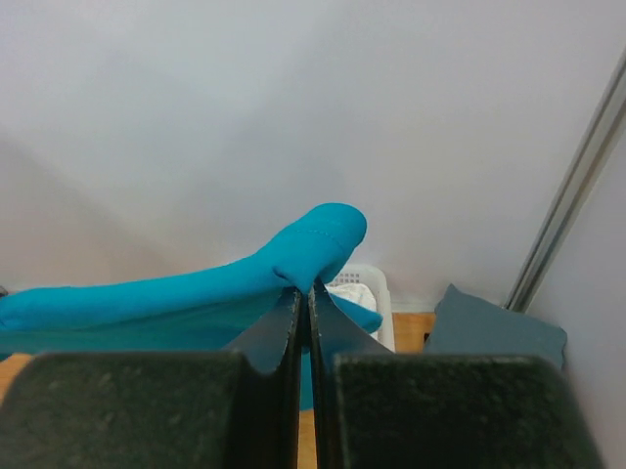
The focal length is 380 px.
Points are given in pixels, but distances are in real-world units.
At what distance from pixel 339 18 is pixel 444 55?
0.136 metres

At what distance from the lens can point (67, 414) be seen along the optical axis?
30 millimetres

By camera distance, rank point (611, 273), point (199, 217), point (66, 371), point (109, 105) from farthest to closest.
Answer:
1. point (199, 217)
2. point (109, 105)
3. point (611, 273)
4. point (66, 371)

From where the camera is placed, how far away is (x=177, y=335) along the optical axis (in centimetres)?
16.0

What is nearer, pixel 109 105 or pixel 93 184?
pixel 109 105

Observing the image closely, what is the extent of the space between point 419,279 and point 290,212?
11.88 inches

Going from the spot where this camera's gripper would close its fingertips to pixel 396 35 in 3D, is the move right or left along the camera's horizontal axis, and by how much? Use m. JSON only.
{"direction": "right", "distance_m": 0.106}

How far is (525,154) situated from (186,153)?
1.673 ft

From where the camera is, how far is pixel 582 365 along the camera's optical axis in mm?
564

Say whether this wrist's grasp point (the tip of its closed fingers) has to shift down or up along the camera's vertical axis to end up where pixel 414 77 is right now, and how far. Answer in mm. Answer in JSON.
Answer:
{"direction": "up", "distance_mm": 219}

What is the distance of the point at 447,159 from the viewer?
0.563 metres

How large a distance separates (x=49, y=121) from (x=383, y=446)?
702 millimetres

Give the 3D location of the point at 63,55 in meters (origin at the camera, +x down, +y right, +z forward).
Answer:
(-0.237, -0.328, 0.499)

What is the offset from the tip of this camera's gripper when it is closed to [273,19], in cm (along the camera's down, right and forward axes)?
(-27.6, -4.1, 29.9)

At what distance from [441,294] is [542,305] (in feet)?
0.593

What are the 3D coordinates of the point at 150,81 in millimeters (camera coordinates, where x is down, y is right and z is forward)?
(-208, -217, 516)

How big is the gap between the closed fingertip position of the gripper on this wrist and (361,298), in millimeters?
597

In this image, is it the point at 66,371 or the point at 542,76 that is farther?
the point at 542,76

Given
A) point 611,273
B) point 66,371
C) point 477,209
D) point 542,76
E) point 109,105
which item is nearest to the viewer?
point 66,371

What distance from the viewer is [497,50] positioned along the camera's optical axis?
1.478 ft

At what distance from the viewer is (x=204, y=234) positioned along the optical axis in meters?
0.719

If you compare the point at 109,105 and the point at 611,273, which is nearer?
the point at 611,273

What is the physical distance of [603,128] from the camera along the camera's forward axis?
486mm

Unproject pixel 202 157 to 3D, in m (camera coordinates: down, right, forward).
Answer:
(-0.118, -0.167, 0.597)

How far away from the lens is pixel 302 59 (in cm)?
47.9

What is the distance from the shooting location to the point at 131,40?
480mm

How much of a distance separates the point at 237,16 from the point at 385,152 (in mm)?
270
